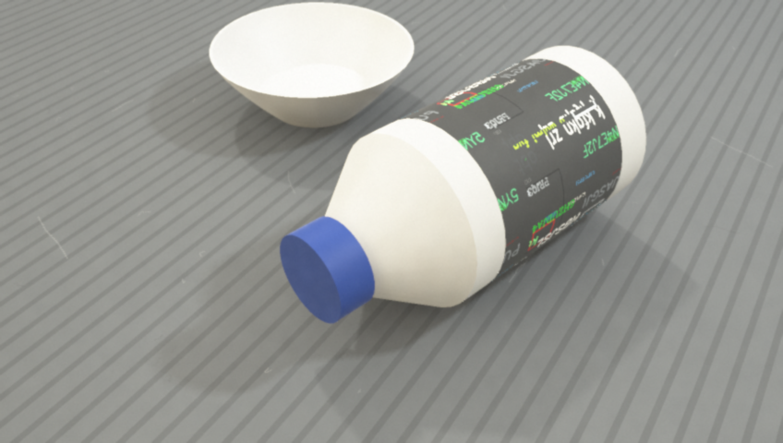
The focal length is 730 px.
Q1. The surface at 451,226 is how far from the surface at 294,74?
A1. approximately 18cm

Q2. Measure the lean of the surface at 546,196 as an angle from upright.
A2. approximately 22 deg

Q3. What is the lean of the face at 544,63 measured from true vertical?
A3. approximately 79 deg

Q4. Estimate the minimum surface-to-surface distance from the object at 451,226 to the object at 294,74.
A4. approximately 4cm

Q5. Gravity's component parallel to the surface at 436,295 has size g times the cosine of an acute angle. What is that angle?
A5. approximately 20 deg

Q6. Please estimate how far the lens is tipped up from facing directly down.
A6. approximately 50 deg

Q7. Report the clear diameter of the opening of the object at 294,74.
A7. approximately 9cm

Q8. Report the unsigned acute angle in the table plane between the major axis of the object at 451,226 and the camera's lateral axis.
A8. approximately 42 deg

